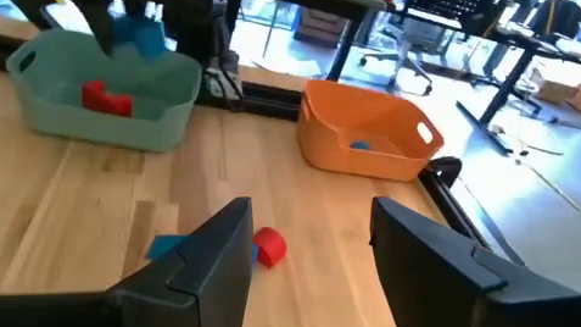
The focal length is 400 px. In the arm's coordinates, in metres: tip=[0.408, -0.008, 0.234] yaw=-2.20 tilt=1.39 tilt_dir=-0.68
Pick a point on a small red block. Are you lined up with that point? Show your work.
Small red block: pixel (271, 244)
Spot straight below the gripper: below the image
Offset right in the image ≈ 0.041 m
Offset up in the image ≈ 0.203 m
Image right, in the arm's axes = (cos(yaw), sin(yaw)) = (cos(-2.20), sin(-2.20)) = (-0.589, -0.808)
Image up, in the arm's axes = (-sin(yaw), cos(yaw)) = (0.808, -0.589)
Move = offset right * image right + offset up * image up = 0.041 * (-0.589, -0.808) + 0.203 * (0.808, -0.589) = (0.140, -0.153) m
New position = tip + move = (0.408, -0.008) + (0.140, -0.153) = (0.548, -0.161) m
Distance to move = sqrt(0.140^2 + (-0.153)^2) = 0.207 m
Lined up (within 0.02 m)? 0.207 >= 0.02, so no
